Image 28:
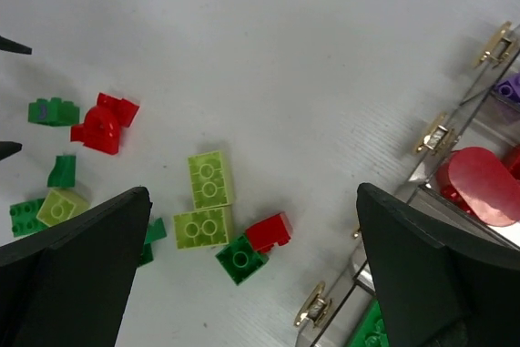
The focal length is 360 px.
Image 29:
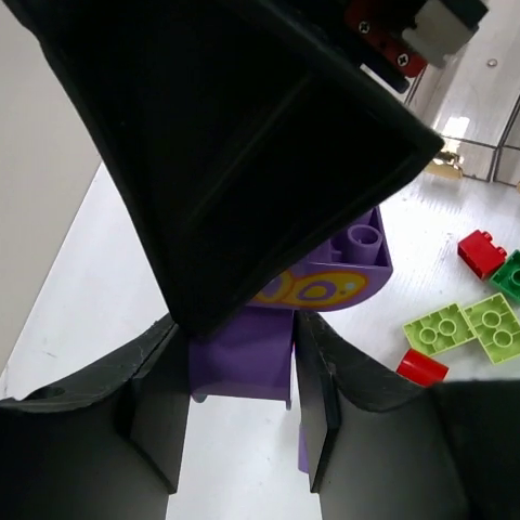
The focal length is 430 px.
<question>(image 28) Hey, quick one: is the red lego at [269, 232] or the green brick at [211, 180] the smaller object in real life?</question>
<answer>The red lego.</answer>
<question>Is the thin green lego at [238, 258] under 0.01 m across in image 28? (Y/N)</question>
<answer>N.</answer>
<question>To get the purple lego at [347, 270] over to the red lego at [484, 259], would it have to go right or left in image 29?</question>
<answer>Right.</answer>
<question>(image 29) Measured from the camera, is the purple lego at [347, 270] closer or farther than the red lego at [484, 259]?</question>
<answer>Closer.</answer>
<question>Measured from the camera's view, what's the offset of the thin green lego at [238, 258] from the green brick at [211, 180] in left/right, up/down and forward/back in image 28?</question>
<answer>Right 0.024 m; down 0.064 m; back 0.011 m.</answer>
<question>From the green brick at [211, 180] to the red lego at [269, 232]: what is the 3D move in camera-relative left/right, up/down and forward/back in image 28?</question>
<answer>Right 0.050 m; down 0.039 m; back 0.026 m.</answer>
